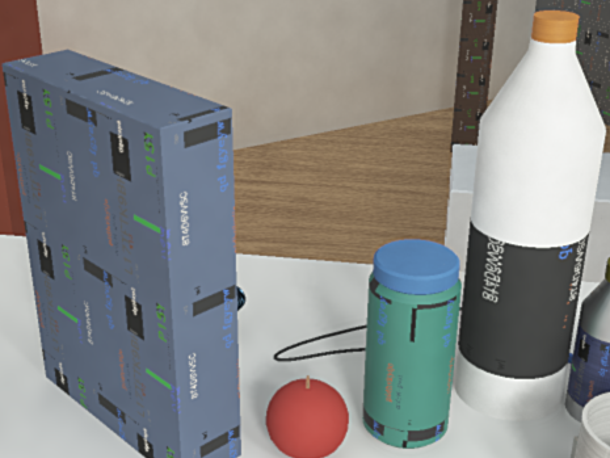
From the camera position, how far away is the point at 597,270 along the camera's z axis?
2034mm

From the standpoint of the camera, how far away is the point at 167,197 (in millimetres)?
584

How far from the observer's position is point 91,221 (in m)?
0.660

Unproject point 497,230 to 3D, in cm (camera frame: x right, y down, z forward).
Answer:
(14.1, 0.1, 70.3)

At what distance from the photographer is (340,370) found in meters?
0.823

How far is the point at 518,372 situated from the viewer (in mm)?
742

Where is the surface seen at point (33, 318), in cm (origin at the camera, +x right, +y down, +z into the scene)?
(-25.9, 8.5, 89.5)

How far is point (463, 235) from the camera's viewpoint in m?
2.046

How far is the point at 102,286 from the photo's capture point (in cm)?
67.8

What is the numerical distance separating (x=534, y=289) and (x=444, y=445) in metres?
0.139

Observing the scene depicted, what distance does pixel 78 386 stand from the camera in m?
0.763
